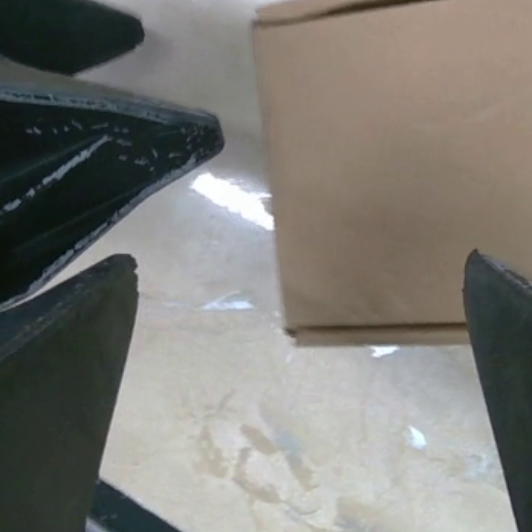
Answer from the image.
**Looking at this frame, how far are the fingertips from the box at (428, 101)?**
6.9 centimeters

